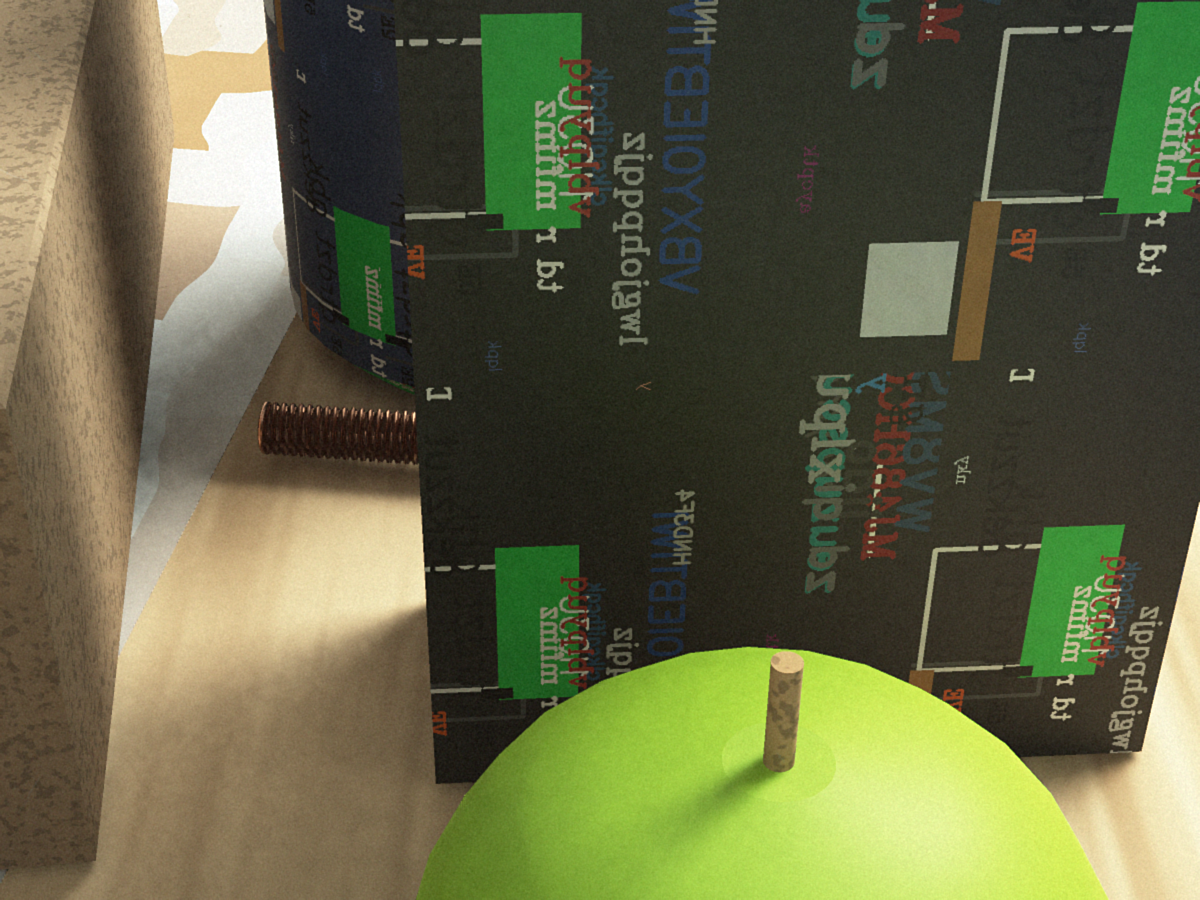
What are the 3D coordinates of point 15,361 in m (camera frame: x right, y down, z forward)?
(-0.057, -0.009, 0.187)

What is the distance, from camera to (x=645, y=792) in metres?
0.147

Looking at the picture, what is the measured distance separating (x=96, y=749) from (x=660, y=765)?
9.5 cm

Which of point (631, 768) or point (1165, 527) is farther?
point (1165, 527)

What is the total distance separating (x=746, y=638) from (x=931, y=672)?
2.3cm

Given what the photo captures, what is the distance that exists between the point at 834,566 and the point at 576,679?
0.032 m

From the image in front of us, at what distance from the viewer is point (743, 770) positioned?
0.148 metres

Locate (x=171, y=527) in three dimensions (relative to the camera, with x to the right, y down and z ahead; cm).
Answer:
(-6.0, 1.1, 26.7)

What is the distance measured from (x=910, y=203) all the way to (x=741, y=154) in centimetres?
1.8

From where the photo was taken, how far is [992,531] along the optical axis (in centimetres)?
21.0

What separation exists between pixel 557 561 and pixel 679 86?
2.23 inches

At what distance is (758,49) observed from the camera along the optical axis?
0.176 m

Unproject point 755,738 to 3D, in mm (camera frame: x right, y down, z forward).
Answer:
(12, 23, 151)

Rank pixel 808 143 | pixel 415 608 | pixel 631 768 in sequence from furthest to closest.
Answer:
pixel 415 608, pixel 808 143, pixel 631 768

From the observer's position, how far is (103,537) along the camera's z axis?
23.8cm

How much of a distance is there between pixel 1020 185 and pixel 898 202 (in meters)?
0.012

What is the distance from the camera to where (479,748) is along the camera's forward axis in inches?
8.77

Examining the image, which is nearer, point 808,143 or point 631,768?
point 631,768

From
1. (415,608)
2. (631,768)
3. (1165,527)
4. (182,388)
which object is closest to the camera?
(631,768)

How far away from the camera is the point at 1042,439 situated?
0.668 feet

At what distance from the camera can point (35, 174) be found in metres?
0.219

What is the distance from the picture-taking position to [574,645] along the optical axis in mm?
215

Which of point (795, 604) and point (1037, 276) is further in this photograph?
point (795, 604)
